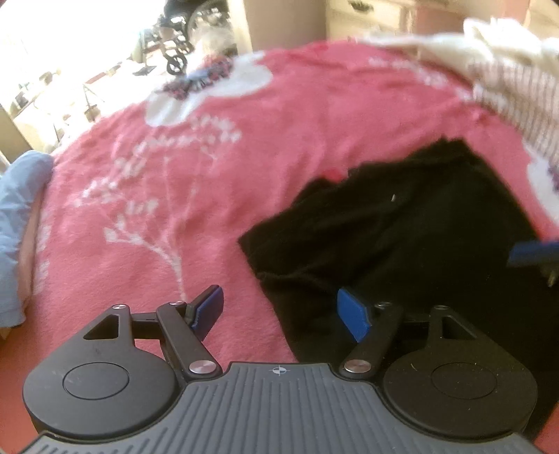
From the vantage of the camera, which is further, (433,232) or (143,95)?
(143,95)

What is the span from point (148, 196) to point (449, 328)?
0.24 m

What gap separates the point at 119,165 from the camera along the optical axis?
9.74 inches

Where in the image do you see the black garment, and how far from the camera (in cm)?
(401, 238), 17.2 cm

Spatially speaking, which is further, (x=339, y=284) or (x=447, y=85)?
(x=447, y=85)

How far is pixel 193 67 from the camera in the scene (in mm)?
1127

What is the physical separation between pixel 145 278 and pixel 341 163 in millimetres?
190

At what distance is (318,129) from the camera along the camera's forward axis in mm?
248

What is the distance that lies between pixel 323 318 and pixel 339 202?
0.08 m

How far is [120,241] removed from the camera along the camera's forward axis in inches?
7.85

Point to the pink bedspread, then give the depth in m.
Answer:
[244,182], 0.221 m

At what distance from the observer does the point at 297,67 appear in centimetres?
32.2

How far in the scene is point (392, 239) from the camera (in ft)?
0.57

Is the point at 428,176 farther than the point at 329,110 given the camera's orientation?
No

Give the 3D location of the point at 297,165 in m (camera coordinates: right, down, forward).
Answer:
(0.014, -0.058, 0.226)

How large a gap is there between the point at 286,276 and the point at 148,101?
32.1 cm

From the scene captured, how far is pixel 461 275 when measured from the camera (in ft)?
0.50

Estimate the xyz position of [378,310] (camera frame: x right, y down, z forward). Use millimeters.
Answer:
(40, 32, 100)

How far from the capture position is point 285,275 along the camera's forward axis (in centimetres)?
17.1
